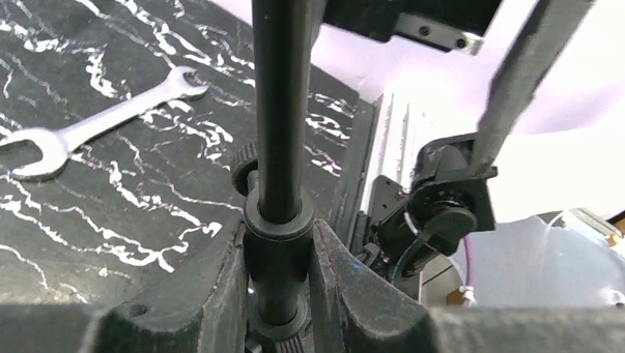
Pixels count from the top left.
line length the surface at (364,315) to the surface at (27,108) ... 0.397 m.
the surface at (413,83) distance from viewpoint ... 0.678 m.
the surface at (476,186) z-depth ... 0.381 m.
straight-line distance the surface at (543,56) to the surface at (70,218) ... 0.325 m.
